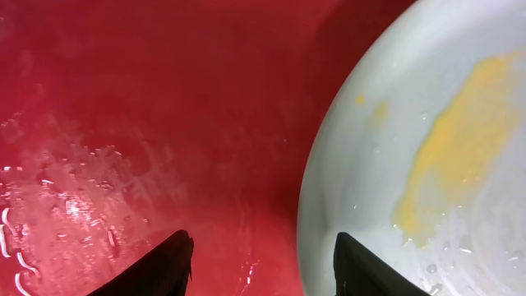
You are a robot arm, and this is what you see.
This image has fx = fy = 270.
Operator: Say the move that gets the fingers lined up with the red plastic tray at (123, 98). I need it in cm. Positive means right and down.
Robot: [-6.3, -4.1]
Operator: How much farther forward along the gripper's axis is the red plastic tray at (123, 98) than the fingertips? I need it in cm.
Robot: 4.7
